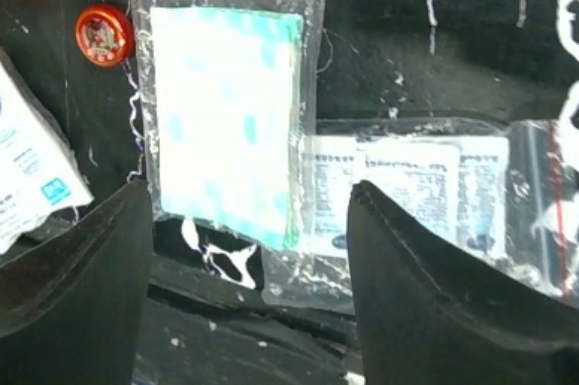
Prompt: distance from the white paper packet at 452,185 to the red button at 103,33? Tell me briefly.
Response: 15 cm

